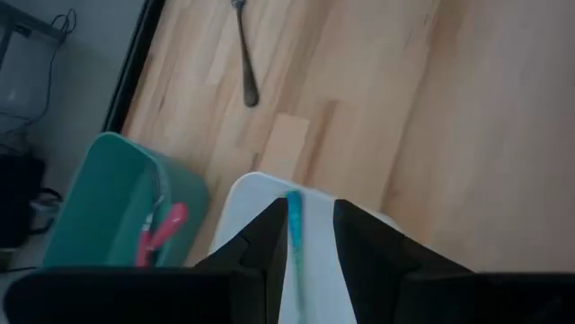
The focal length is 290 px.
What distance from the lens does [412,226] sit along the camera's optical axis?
10.07 inches

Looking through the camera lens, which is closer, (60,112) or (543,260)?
(543,260)

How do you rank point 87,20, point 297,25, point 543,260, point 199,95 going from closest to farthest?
1. point 543,260
2. point 297,25
3. point 199,95
4. point 87,20

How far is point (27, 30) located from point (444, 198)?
3.161 meters

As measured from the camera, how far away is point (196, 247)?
1.138ft

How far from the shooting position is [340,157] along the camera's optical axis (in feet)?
0.957

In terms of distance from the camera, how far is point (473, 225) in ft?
0.779

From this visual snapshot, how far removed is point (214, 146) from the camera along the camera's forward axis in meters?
0.359

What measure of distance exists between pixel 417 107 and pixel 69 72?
2.503 metres

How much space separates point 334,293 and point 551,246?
0.172 metres

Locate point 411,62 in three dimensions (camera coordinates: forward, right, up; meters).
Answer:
(0.277, 0.116, 0.098)

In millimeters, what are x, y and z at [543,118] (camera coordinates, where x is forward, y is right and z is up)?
(229, 202, 37)

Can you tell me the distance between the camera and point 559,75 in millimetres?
229

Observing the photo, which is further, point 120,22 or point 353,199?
point 120,22

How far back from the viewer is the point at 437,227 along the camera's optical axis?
0.248m

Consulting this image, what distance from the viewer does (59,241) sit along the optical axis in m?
0.345

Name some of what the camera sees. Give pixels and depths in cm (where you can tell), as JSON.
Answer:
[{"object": "white tray", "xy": [244, 194], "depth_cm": 24.7}, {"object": "iridescent utensil", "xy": [294, 236]}]

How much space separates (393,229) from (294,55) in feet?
0.954
